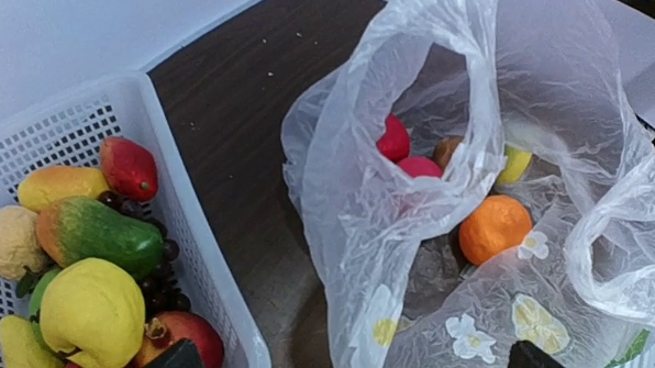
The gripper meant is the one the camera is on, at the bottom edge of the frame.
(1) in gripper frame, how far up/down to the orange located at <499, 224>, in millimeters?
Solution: down: 98
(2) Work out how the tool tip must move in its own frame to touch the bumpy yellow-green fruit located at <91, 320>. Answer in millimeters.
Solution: left: 154, down: 61, forward: 55
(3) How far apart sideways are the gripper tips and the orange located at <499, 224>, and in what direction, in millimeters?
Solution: right: 142
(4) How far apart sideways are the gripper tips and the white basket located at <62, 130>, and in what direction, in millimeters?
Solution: left: 315
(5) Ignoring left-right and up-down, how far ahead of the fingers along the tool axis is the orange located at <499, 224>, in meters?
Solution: 0.230
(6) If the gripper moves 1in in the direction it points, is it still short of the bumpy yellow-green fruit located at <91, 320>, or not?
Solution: Yes.
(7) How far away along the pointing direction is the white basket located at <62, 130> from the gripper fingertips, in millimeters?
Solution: 240
